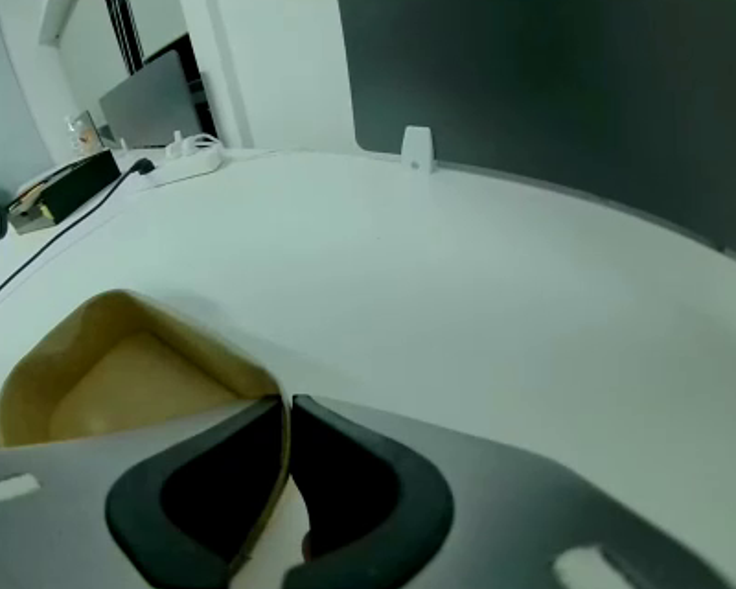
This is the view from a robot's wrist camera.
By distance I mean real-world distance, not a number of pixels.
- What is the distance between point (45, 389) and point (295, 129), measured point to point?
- 60.8 cm.
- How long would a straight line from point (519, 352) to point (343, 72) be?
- 49.3 cm.
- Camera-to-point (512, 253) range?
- 24.3 cm.
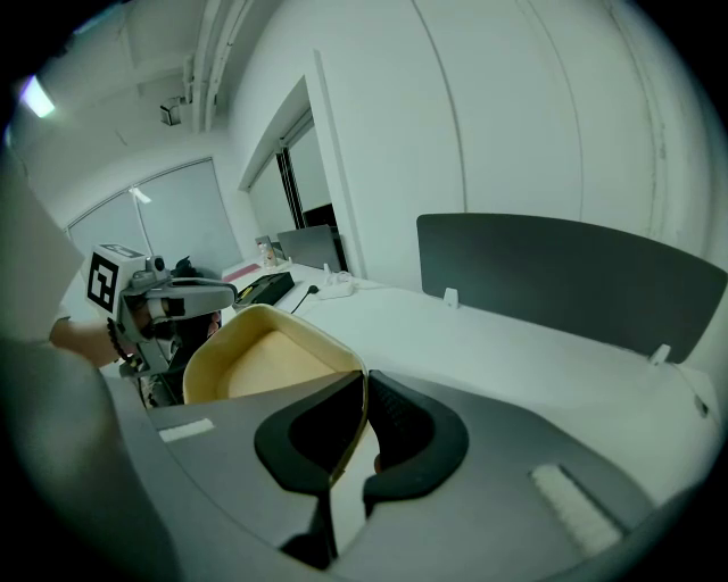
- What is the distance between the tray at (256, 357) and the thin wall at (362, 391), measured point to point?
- 13.8 cm.
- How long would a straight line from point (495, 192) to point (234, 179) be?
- 298.6 cm.
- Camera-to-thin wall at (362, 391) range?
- 10.1 cm.
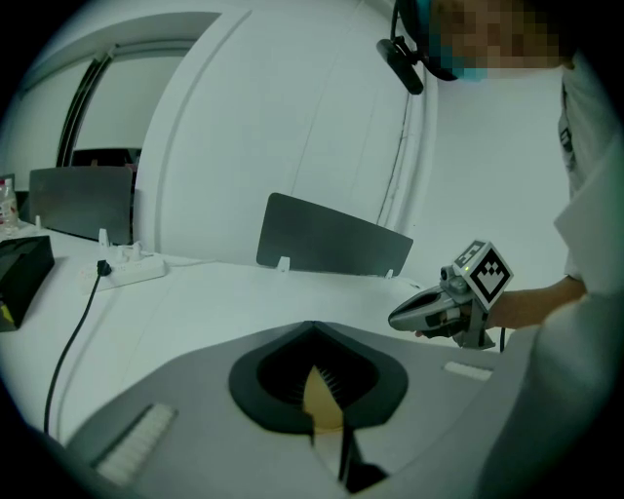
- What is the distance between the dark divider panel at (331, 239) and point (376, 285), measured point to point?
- 31.7 cm.
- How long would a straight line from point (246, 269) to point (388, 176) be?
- 82.9 cm.
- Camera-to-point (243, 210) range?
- 49.3 cm.
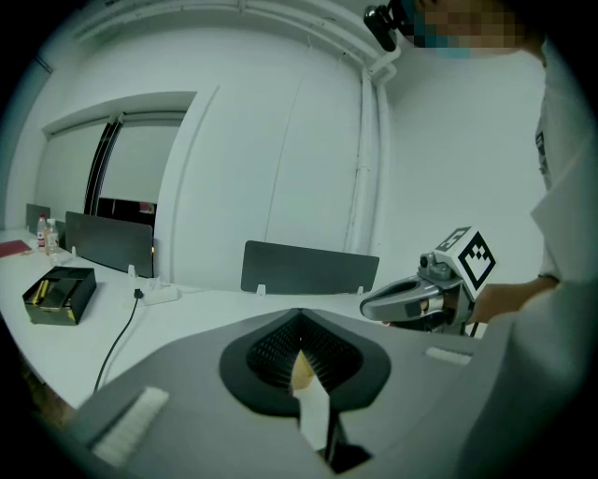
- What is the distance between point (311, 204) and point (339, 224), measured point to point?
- 22.7 cm.
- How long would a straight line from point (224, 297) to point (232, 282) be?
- 15.5 cm.
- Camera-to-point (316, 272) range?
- 70.3 cm.
